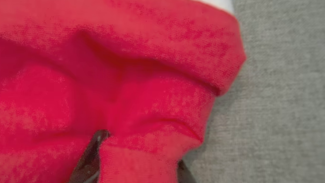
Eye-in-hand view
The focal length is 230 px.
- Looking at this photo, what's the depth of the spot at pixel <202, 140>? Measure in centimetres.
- Approximately 8.6 centimetres.
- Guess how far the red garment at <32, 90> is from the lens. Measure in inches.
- Depth: 3.4 inches.
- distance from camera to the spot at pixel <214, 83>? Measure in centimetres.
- That's 8.7 centimetres.
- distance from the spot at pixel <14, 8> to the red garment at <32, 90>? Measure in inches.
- It comes to 1.2 inches.
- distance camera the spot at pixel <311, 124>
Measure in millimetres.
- That's 93 millimetres.
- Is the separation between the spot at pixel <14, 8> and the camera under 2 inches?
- No.
